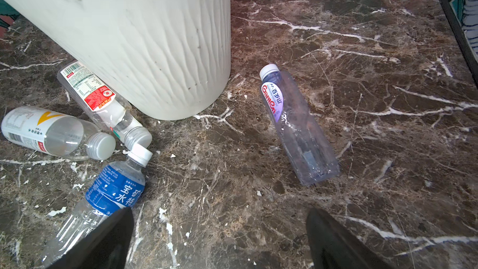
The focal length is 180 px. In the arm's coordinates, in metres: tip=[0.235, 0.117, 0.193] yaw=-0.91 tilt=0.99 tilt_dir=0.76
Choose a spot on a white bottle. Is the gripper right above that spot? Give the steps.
White bottle: at (53, 133)
Spot straight below the gripper: (235, 222)
Offset right in the picture ≈ -0.276 m
Offset up in the picture ≈ 0.116 m
Picture right, in the arm's axes = (cos(yaw), sin(yaw)) = (cos(-0.91), sin(-0.91)) = (0.614, -0.790)
Picture up, in the arm's axes = (-sin(yaw), cos(yaw)) = (0.790, 0.614)
Move = offset right × picture right + offset up × picture up = -0.276 × (0.614, -0.790) + 0.116 × (0.790, 0.614) = (-0.078, 0.289) m
Goal = tip + move = (0.235, 0.117) + (-0.078, 0.289) = (0.157, 0.406) m
Length of the move = √((-0.078)² + 0.289²) = 0.299 m
Lined up (within 0.02 m)? 0.299 ≥ 0.02, so no
